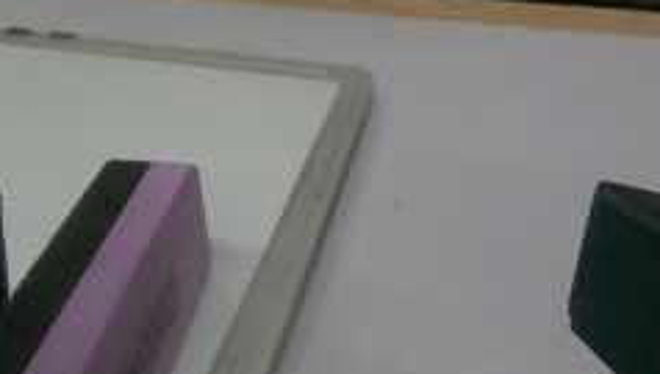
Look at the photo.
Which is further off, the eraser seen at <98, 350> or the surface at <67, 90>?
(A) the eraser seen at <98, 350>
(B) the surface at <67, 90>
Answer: B
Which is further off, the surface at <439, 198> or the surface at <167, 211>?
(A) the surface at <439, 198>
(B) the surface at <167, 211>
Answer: A
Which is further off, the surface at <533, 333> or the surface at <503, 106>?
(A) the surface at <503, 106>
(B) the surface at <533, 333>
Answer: A
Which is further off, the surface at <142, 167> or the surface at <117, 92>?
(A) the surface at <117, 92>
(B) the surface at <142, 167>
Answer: A
